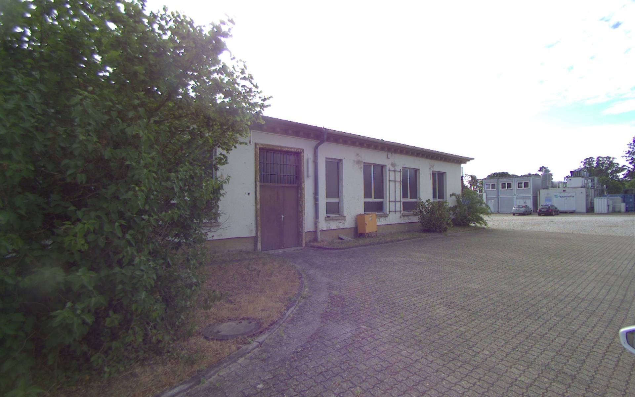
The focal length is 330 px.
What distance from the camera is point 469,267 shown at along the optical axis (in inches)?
310

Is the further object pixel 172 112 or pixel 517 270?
pixel 517 270

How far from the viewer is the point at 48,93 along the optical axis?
3.57m

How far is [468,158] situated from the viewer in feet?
67.6

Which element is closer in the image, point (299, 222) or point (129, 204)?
point (129, 204)

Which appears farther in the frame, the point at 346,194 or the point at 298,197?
the point at 346,194

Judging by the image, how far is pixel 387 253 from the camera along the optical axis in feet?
32.0

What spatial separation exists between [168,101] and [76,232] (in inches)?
75.7

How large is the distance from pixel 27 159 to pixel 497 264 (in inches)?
359

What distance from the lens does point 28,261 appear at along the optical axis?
3314 mm

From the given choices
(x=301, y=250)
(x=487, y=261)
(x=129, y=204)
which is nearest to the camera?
(x=129, y=204)

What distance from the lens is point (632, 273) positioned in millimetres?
7055

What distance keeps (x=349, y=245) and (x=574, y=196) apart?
51.5 metres

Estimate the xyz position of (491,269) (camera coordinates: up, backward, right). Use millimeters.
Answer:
(-1562, -7693, 4052)

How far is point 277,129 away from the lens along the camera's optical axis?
36.1 feet

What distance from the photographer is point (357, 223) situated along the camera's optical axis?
1352 cm

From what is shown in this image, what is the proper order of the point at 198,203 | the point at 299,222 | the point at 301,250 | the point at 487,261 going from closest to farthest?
the point at 198,203 < the point at 487,261 < the point at 301,250 < the point at 299,222

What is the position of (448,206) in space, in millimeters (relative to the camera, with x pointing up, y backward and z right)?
(-298, -19138, 7536)

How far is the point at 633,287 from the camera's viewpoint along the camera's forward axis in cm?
602

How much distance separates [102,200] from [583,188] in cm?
6053

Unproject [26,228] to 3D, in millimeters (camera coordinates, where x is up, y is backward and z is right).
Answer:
(-219, -2692, -2427)

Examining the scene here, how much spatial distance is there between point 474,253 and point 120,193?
376 inches

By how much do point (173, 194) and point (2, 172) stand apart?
170 centimetres
